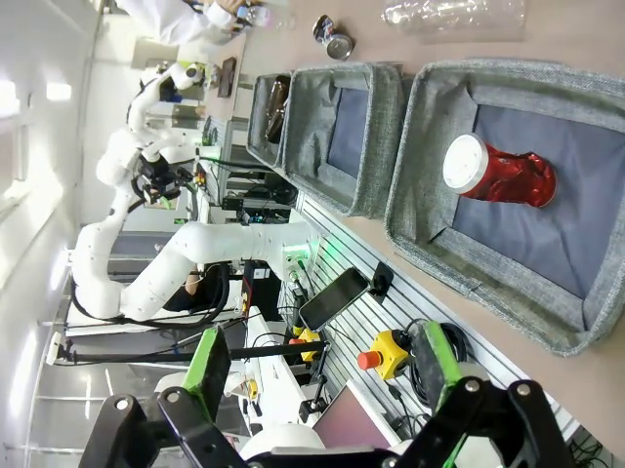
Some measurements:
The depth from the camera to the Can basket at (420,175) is 43.1 centimetres.
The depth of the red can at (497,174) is 26.4 centimetres.
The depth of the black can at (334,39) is 61.9 centimetres.
